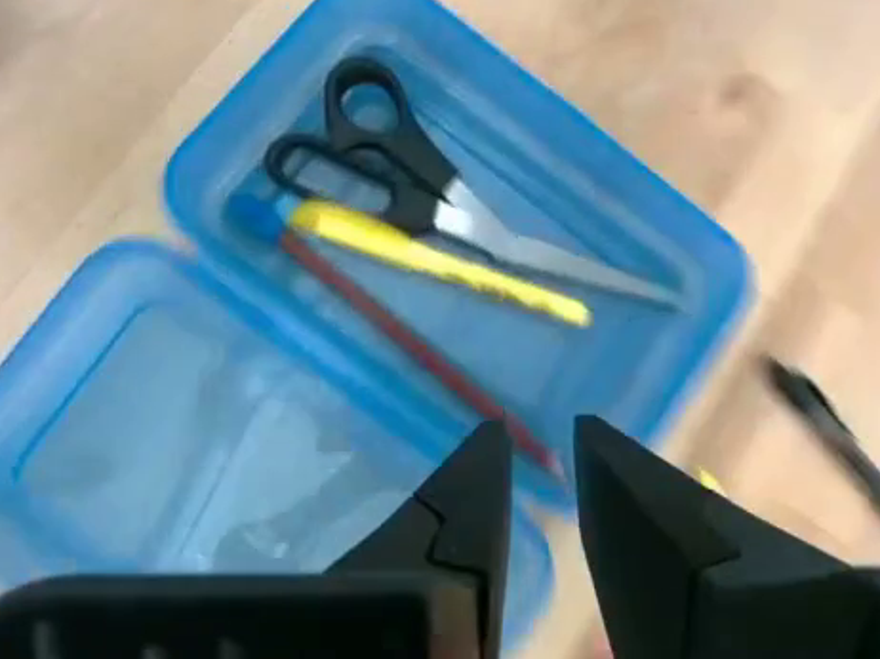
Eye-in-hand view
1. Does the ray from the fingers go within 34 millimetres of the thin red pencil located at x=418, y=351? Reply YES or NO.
NO
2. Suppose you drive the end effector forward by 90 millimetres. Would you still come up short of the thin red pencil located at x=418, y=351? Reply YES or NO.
YES
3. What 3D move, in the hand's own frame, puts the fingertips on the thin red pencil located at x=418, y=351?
36 millimetres to the left / 45 millimetres down / 152 millimetres forward
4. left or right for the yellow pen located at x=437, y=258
left
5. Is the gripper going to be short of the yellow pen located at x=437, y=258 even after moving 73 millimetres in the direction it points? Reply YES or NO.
YES
